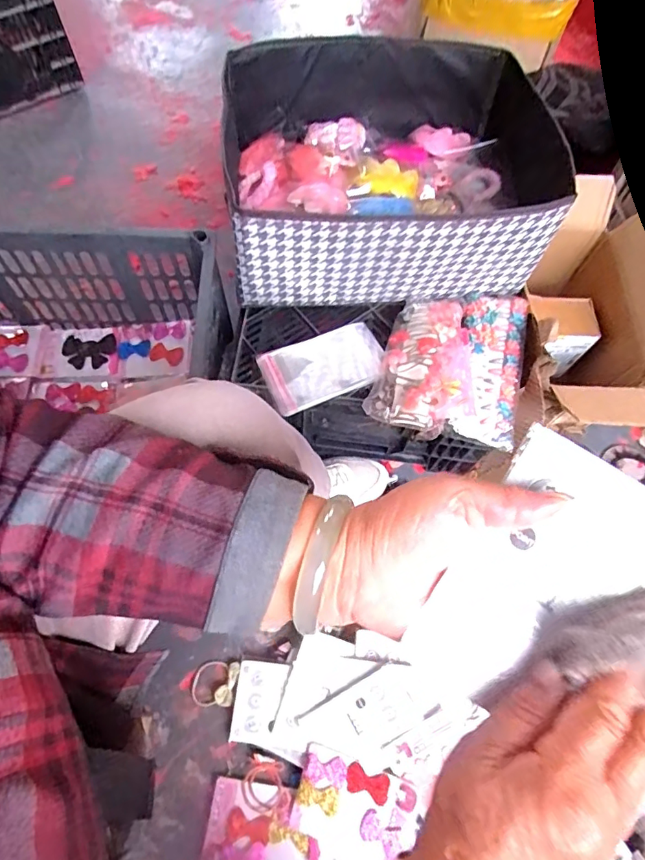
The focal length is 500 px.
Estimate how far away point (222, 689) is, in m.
0.674
